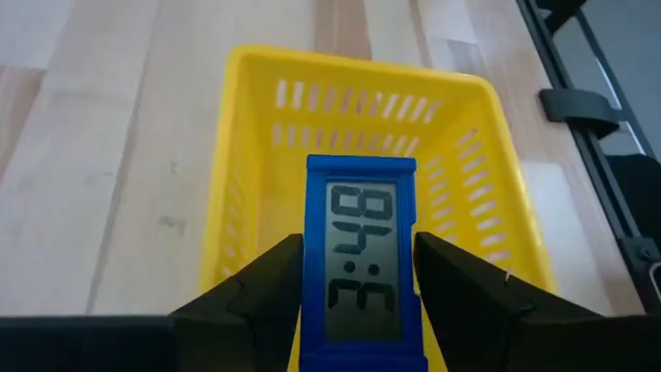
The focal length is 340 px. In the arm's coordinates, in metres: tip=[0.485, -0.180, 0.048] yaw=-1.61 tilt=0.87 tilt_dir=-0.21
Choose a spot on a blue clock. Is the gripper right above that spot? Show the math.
Blue clock: pixel (362, 258)
Spot straight below the gripper: (363, 247)
Offset right in the picture ≈ -0.004 m
Offset up in the picture ≈ -0.008 m
Picture right, in the arm's axes = (cos(yaw), sin(yaw)) = (cos(-1.61), sin(-1.61)) = (-0.039, -0.999)
Picture up, in the arm's axes = (-sin(yaw), cos(yaw)) = (0.999, -0.039)
Move = offset right * picture right + offset up * picture up = -0.004 * (-0.039, -0.999) + (-0.008) * (0.999, -0.039) = (-0.008, 0.004) m
Target = tip + move = (0.485, -0.180) + (-0.008, 0.004) = (0.477, -0.176) m
Length of the move = sqrt((-0.008)^2 + 0.004^2) = 0.009 m
Lined up (within 0.02 m)? 0.009 < 0.02, so yes
